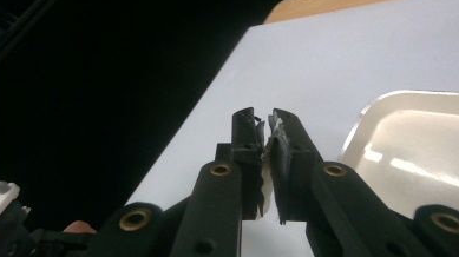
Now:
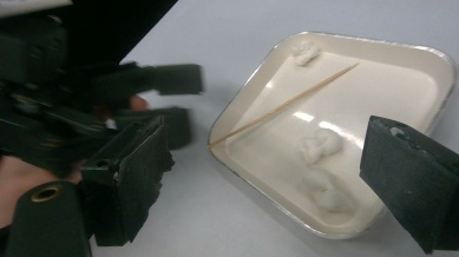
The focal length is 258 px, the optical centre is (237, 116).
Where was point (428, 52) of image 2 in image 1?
out of view
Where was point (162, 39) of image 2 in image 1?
[215, 108]
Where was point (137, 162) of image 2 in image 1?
on the gripper
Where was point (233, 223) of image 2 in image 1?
out of view
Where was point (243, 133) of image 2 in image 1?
hidden
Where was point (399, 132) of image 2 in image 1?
on the gripper
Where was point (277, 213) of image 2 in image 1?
out of view
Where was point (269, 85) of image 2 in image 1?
[364, 159]
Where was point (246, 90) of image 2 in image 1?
hidden
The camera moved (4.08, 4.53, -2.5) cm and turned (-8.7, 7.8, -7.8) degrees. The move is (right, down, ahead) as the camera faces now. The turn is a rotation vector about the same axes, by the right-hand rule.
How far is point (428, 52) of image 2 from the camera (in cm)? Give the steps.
Match in image 1: out of view, so can't triangulate
Depth by eye ≈ 17.6 cm
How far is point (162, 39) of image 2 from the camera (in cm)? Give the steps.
Match in image 1: (215, 108)
Lens distortion: small
Corrected for the turn = (215, 108) rotated by (8.7, -7.8, 7.8) degrees = (182, 62)
Shift in y = 62 − 39 = 23 px
Pixels from centre = 62 − 116 = -54 px
Depth = (focal length × move down − pixels from centre × move ahead) ÷ shift = (258 × 4.53 − (-54) × (-2.5)) ÷ 23 = (1168.74 − 135) ÷ 23 = 1033.74 ÷ 23 = 44.9 cm
